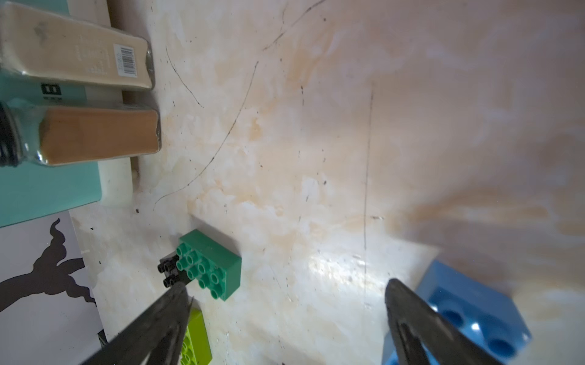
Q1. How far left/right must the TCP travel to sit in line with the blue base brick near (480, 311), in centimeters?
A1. Roughly 7.8 centimeters to the right for the blue base brick near (480, 311).

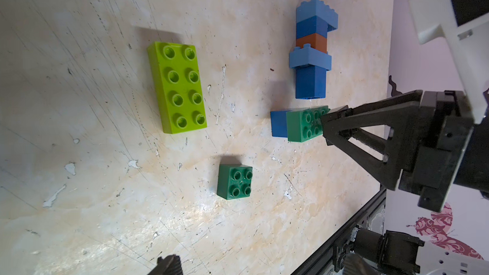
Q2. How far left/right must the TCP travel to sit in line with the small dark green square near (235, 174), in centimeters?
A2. Roughly 2.5 centimeters to the left for the small dark green square near (235, 174).

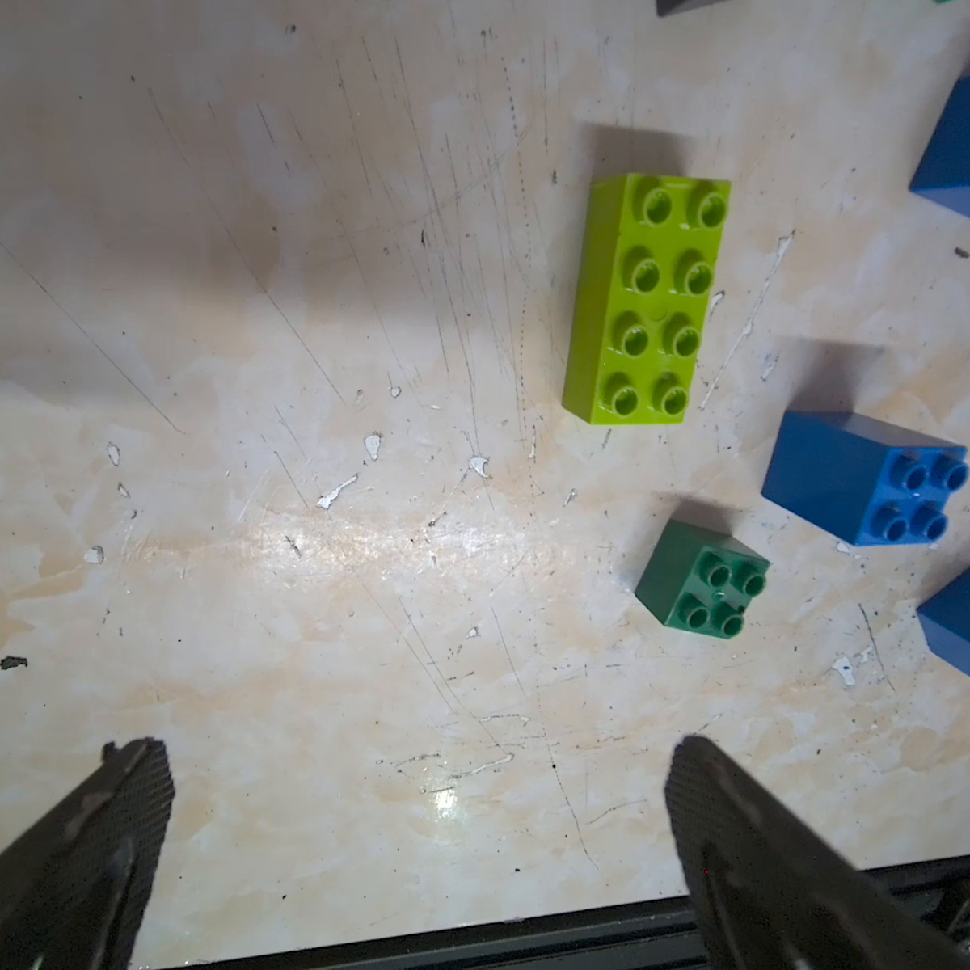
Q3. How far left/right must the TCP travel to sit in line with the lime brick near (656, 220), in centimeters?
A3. Roughly 6.4 centimeters to the right for the lime brick near (656, 220).

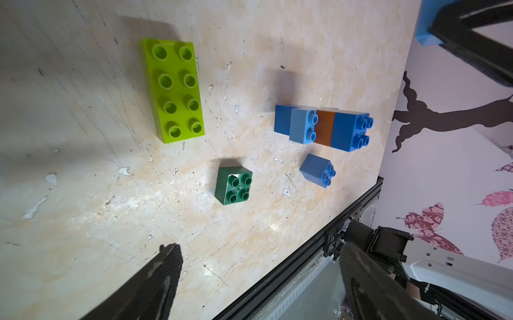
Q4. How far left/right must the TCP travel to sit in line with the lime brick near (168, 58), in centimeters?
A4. Roughly 5.9 centimeters to the left for the lime brick near (168, 58).

